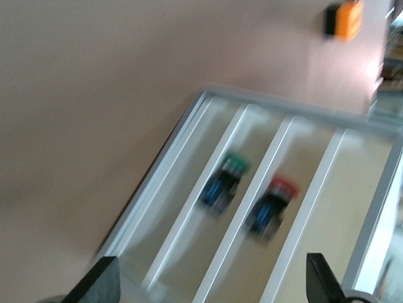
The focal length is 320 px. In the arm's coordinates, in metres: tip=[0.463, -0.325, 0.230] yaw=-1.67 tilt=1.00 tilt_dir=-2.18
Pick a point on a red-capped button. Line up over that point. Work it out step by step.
Red-capped button: pixel (271, 203)
Spot straight below the gripper: (14, 138)
Error right in the picture: about 0.183 m
Error up in the picture: about -0.119 m
Picture right, in the arm's axes = (cos(yaw), sin(yaw)) = (cos(-1.67), sin(-1.67)) = (-0.099, -0.995)
Picture up, in the arm's axes = (-sin(yaw), cos(yaw)) = (0.995, -0.099)
Move = error right * picture right + error up * picture up = 0.183 * (-0.099, -0.995) + (-0.119) * (0.995, -0.099) = (-0.137, -0.170) m
New position = tip + move = (0.463, -0.325) + (-0.137, -0.170) = (0.326, -0.495) m
Distance to move = sqrt((-0.137)^2 + (-0.170)^2) = 0.218 m
Lined up already (within 0.02 m)? 0.218 >= 0.02, so no
